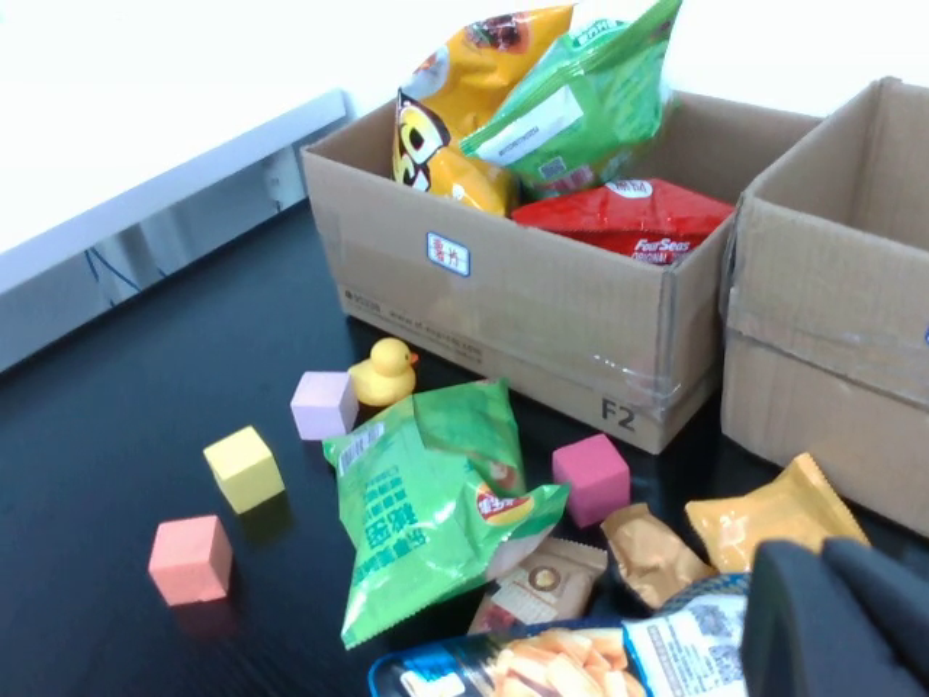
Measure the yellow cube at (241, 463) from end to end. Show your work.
Physical span: about 4.9 cm
Opposite edges: (228, 438), (262, 502)
Apparent span = sqrt((262 - 228)^2 + (502 - 438)^2) = 72 px
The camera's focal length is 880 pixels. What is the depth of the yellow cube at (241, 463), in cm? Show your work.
Distance from the camera = focal length * physical span / apparent span = 880 * 4.9 / 72 = 59.9 cm
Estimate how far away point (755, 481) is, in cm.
57.0
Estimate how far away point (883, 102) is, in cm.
56.7
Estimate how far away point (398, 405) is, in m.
0.57
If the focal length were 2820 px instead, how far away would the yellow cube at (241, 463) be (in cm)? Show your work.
Distance from the camera = focal length * physical span / apparent span = 2820 * 4.9 / 72 = 191.9 cm
